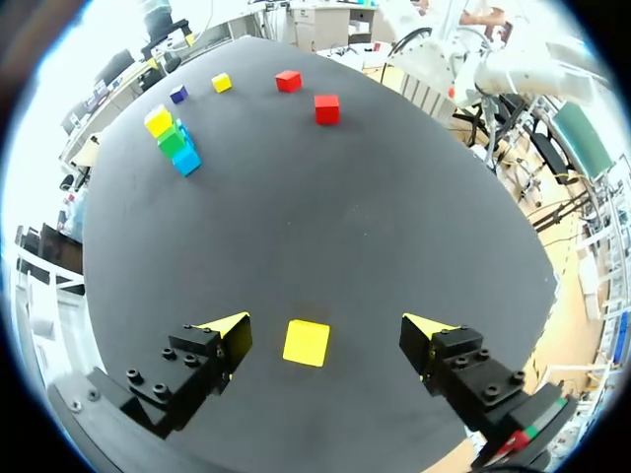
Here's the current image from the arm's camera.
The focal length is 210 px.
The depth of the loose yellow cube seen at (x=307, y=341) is 14 cm.
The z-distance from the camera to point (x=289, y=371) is 15 cm.
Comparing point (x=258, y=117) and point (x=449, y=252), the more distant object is point (x=258, y=117).
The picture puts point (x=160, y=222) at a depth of 21 cm.
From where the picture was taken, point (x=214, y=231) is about 20 cm away.
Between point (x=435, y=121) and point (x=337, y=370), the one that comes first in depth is point (x=337, y=370).
